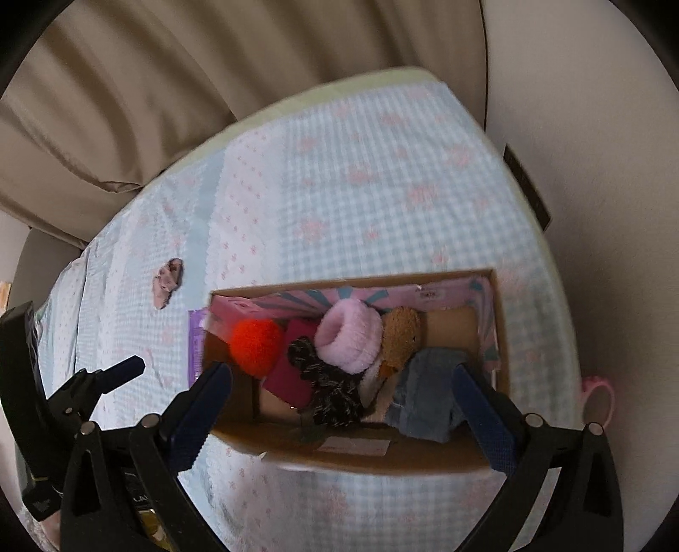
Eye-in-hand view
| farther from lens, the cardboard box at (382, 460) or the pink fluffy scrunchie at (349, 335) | The pink fluffy scrunchie |
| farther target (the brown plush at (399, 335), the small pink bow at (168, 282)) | The small pink bow |
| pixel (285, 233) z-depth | 38.8 cm |
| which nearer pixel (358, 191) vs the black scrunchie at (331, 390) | The black scrunchie at (331, 390) |
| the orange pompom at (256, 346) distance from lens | 27.4 cm |
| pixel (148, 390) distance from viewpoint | 40.2 cm |
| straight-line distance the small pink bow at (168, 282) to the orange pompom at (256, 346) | 29.8 cm |
